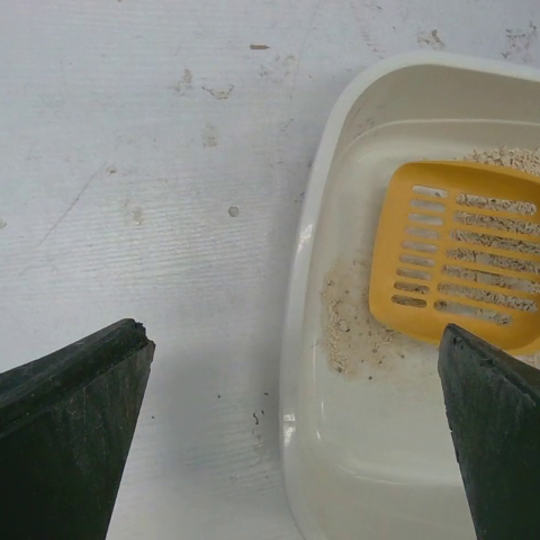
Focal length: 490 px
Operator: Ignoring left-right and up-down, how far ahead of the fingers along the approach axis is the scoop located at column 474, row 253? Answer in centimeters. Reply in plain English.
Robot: The along-axis distance from the fingertips to the scoop located at column 474, row 253 works out to 11.5 centimeters.
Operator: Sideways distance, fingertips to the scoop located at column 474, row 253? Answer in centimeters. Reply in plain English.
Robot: The left-right offset of the scoop located at column 474, row 253 with respect to the end effector is 10.4 centimeters to the right.
